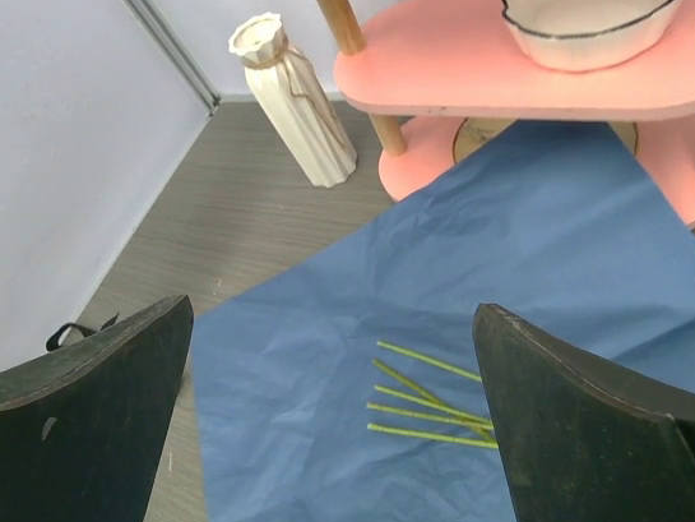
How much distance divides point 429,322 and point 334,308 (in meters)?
0.12

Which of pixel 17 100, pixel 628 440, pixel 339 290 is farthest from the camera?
pixel 17 100

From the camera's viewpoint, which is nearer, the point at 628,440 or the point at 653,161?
the point at 628,440

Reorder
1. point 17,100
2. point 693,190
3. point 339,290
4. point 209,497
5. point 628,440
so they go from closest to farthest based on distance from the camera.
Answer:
point 628,440 < point 693,190 < point 209,497 < point 339,290 < point 17,100

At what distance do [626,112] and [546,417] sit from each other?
36.5 centimetres

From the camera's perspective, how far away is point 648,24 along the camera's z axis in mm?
363

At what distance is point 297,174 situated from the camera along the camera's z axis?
774mm

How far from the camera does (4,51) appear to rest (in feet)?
2.29

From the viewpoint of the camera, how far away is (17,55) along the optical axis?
71.3cm

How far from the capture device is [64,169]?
0.80m

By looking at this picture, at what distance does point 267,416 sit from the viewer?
567 millimetres

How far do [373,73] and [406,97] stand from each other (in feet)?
0.20

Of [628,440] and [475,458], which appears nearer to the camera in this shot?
[628,440]

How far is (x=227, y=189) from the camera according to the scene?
32.31 inches

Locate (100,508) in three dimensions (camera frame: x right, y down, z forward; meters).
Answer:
(-0.048, 0.048, 0.095)

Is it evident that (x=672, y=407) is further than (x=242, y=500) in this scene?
No

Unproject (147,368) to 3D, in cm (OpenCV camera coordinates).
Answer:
(-4.7, 2.5, 11.7)

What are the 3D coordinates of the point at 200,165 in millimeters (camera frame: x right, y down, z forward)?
(-263, -172, 888)

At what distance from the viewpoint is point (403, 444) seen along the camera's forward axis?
0.50 metres

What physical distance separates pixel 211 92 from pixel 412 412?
780 mm

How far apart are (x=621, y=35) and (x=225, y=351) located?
528 millimetres

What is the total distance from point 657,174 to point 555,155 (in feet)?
0.34

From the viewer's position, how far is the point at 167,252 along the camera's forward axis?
793mm
